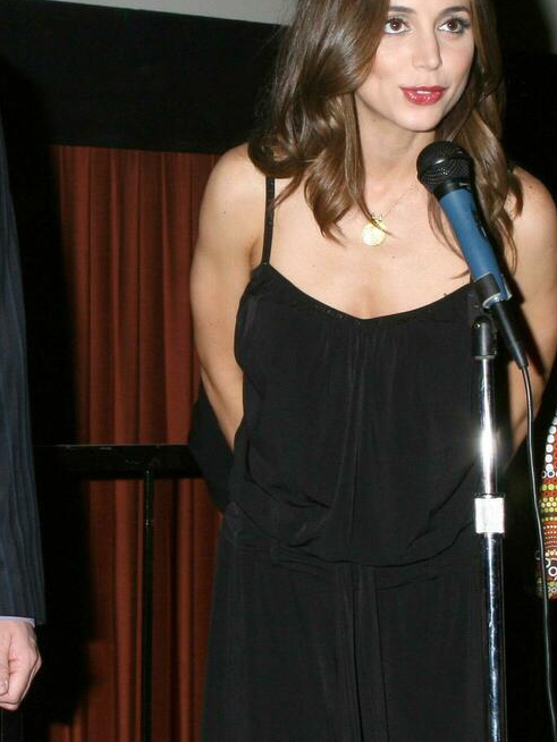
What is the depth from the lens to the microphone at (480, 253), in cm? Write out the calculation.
Edge pixels: (424, 149), (529, 362)
True span across the line of sight: about 27.3 cm
Span in pixels = sqrt((529 - 424)^2 + (362 - 149)^2) = 237 px
Focal length: about 1410 px
Depth = focal length * true span / span in pixels = 1410 * 27.3 / 237 = 162.4 cm
